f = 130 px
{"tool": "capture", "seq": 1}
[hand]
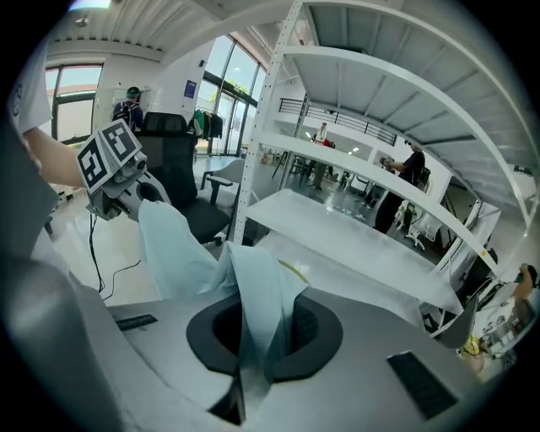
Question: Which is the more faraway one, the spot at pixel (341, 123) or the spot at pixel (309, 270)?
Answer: the spot at pixel (341, 123)

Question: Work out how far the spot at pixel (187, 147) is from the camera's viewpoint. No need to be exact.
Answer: 0.86 meters

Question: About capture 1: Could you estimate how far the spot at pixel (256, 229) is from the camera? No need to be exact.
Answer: 1.45 meters

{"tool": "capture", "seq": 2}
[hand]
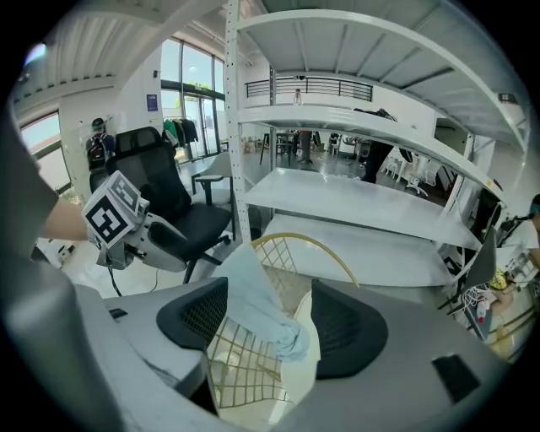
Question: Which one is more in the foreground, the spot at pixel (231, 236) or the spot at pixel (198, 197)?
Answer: the spot at pixel (198, 197)

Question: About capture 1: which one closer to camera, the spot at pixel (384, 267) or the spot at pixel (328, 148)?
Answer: the spot at pixel (328, 148)

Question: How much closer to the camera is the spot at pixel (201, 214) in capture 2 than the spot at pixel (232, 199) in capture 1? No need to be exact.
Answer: 0.34 meters

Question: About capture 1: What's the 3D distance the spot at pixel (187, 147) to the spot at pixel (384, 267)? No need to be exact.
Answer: 1.55 meters

